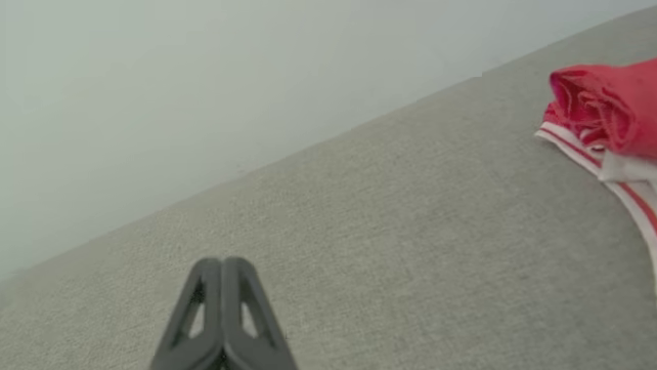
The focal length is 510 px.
Say whether pixel column 486, row 266 sits closer to the lens than pixel column 58, row 139 does. (Y/N)

Y

what is distance of pixel column 213, row 44 to the camera
I need it in cm. Digits only.

58.7

distance from camera to pixel column 28, row 334 (cm)? Digits only.

35.2

Depth-wise, which is further back, pixel column 634, row 279 or pixel column 585, row 195?

pixel column 585, row 195

